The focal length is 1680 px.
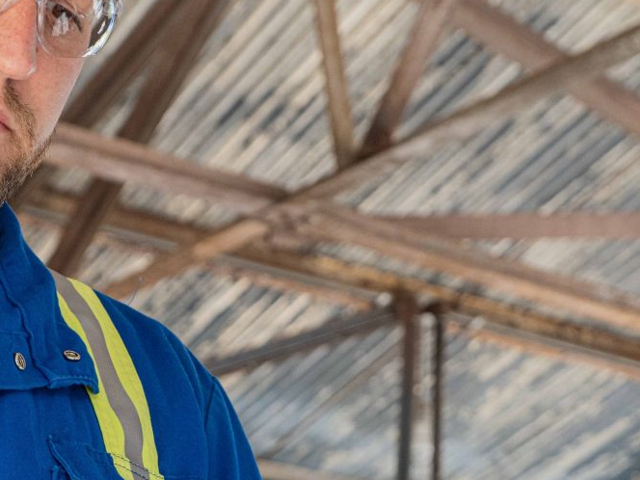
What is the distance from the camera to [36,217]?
8.64m

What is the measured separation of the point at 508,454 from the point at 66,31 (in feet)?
36.4

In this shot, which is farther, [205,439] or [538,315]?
[538,315]

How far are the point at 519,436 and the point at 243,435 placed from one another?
1051 centimetres

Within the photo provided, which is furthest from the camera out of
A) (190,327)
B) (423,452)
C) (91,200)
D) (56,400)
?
(423,452)

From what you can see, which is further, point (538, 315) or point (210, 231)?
point (538, 315)

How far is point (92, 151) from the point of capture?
705cm

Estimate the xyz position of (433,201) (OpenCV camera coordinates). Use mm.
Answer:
(610, -210, 9419)

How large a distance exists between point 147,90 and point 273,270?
268cm

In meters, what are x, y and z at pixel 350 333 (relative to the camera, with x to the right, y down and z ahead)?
(0.17, 0.56, 10.24)

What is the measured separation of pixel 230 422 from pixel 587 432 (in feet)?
35.9

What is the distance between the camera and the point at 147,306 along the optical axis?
9.87 meters

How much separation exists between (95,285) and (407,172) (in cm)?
188

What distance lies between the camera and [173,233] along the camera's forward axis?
9.08 metres

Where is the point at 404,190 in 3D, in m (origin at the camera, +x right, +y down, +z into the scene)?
(0.45, -0.27, 9.29)

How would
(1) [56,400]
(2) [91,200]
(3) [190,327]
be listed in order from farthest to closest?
1. (3) [190,327]
2. (2) [91,200]
3. (1) [56,400]

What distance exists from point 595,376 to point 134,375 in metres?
10.5

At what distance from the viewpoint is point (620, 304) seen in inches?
375

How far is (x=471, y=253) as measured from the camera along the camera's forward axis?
840 cm

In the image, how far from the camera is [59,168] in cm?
842

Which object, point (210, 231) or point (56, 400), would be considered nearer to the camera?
point (56, 400)

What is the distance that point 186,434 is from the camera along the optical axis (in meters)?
2.12

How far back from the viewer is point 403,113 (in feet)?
23.0
